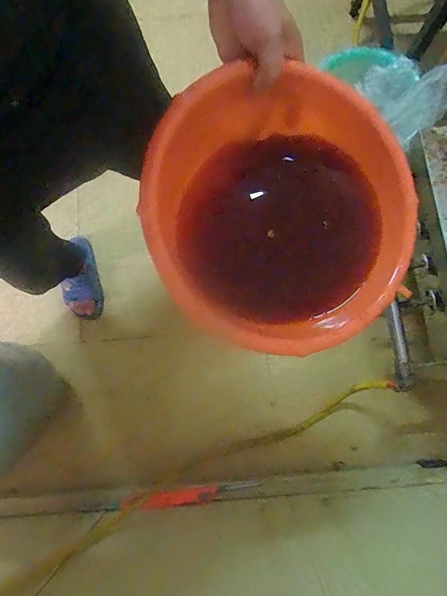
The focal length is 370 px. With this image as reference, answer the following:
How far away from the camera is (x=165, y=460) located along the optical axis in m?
1.02

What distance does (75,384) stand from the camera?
1082mm

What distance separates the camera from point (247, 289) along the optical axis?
46.6 cm

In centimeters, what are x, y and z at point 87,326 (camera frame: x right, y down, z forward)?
(-42.6, 9.0, 115.3)

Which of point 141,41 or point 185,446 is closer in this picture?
point 141,41

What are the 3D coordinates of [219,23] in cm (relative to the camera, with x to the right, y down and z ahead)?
(-0.4, -27.4, 36.7)

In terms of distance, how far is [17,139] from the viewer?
584mm

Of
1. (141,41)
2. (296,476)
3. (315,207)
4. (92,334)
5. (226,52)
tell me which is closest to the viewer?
(226,52)

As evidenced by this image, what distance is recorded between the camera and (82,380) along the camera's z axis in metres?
1.09

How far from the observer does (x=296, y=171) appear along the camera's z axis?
17.68 inches

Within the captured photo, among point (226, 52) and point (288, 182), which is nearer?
point (226, 52)

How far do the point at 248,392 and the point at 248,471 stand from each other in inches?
8.95

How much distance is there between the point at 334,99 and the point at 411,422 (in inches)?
36.11

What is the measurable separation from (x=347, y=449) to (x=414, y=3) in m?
1.25

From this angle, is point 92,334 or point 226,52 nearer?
point 226,52

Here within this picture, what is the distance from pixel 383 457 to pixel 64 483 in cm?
90.0

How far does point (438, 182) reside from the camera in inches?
30.18

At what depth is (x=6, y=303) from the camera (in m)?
1.10

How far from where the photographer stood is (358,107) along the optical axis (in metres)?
0.40

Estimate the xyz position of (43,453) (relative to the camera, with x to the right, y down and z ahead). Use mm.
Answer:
(-530, 457, 1081)

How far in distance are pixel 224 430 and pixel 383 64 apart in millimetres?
1064

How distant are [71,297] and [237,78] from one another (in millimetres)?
887

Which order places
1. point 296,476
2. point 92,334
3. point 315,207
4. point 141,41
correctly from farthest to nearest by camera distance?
point 92,334 > point 296,476 > point 141,41 > point 315,207
